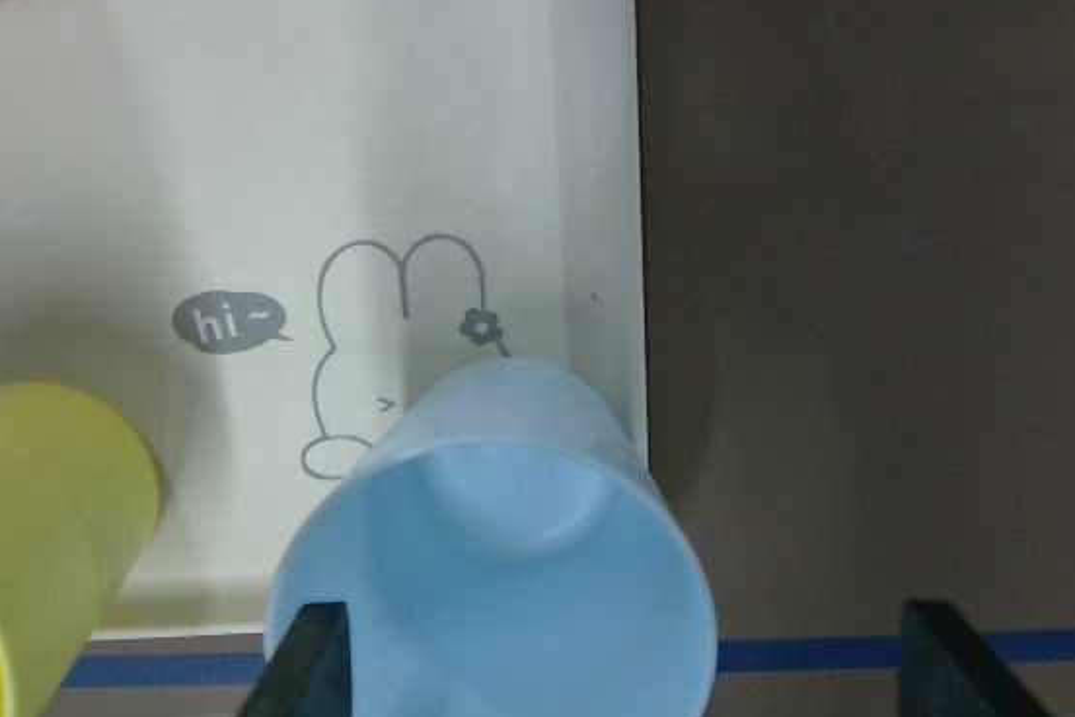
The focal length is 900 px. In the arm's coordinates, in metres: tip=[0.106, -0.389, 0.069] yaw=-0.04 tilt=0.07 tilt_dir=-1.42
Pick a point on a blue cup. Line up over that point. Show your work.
Blue cup: pixel (505, 554)
Going straight down, the gripper lands at: (610, 467)
Gap right in the image ≈ -0.027 m
Gap up in the image ≈ -0.023 m
Image right, in the arm's axes = (cos(yaw), sin(yaw)) = (cos(-0.04), sin(-0.04)) = (0.999, -0.040)
Image up, in the arm's axes = (-sin(yaw), cos(yaw)) = (0.040, 0.999)
Move = gap right × image right + gap up × image up = -0.027 × (0.999, -0.040) + (-0.023) × (0.040, 0.999) = (-0.028, -0.022) m
Goal = tip + move = (0.106, -0.389) + (-0.028, -0.022) = (0.078, -0.411) m
Distance to move = √((-0.028)² + (-0.022)²) = 0.036 m
Lined up to begin with (within 0.02 m)? 0.036 ≥ 0.02, so no
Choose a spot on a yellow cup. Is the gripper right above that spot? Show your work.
Yellow cup: pixel (45, 478)
Going straight down, the gripper lands at: (610, 467)
Gap right in the image ≈ -0.118 m
Gap up in the image ≈ 0.018 m
Image right, in the arm's axes = (cos(yaw), sin(yaw)) = (cos(-0.04), sin(-0.04)) = (0.999, -0.040)
Image up, in the arm's axes = (-sin(yaw), cos(yaw)) = (0.040, 0.999)
Move = gap right × image right + gap up × image up = -0.118 × (0.999, -0.040) + 0.018 × (0.040, 0.999) = (-0.117, 0.023) m
Goal = tip + move = (0.106, -0.389) + (-0.117, 0.023) = (-0.011, -0.366) m
Distance to move = √((-0.117)² + 0.023²) = 0.119 m
Lined up (within 0.02 m)? 0.119 ≥ 0.02, so no
